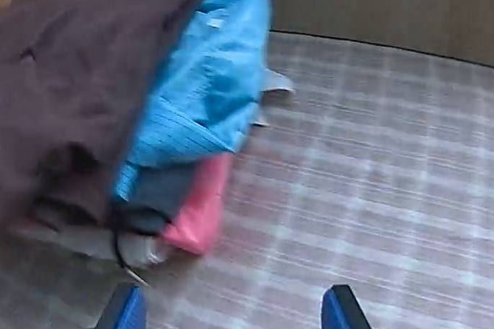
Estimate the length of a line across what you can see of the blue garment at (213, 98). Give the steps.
Real size ≈ 7.7 cm
Edges: (156, 77), (255, 113)
Size in pixels = sqrt((255 - 156)^2 + (113 - 77)^2) = 105 px
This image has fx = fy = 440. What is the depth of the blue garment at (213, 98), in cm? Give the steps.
Distance from the camera = focal length * real size / size in pixels = 440 * 7.7 / 105 = 32.3 cm
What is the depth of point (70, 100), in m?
0.283
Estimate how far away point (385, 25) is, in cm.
43.9
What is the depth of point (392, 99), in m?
0.406
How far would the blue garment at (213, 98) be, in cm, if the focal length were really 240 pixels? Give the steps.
Distance from the camera = focal length * real size / size in pixels = 240 * 7.7 / 105 = 17.6 cm
